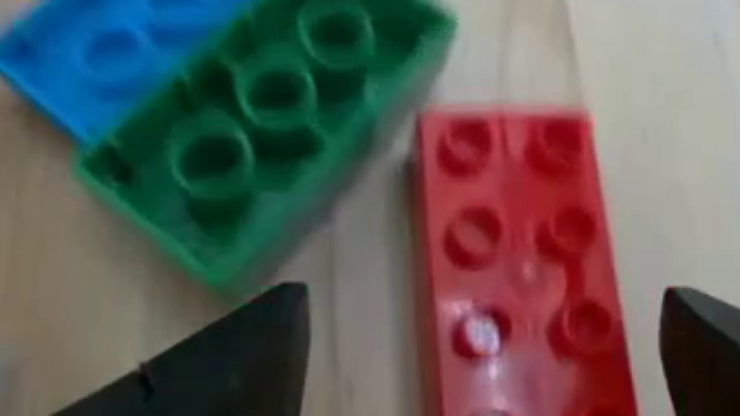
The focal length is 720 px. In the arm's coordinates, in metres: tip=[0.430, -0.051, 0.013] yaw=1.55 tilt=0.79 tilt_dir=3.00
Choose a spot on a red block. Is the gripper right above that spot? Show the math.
Red block: at (529, 293)
Spot straight below the gripper: (482, 320)
Error right in the image ≈ 0.008 m
Error up in the image ≈ 0.005 m
Image right, in the arm's axes = (cos(yaw), sin(yaw)) = (cos(1.55), sin(1.55)) = (0.021, 1.000)
Image up, in the arm's axes = (-sin(yaw), cos(yaw)) = (-1.000, 0.021)
Move = error right × image right + error up × image up = 0.008 × (0.021, 1.000) + 0.005 × (-1.000, 0.021) = (-0.005, 0.008) m
Goal = tip + move = (0.430, -0.051) + (-0.005, 0.008) = (0.425, -0.043) m
Distance to move = √((-0.005)² + 0.008²) = 0.009 m
Lined up (within 0.02 m)? 0.009 < 0.02, so yes
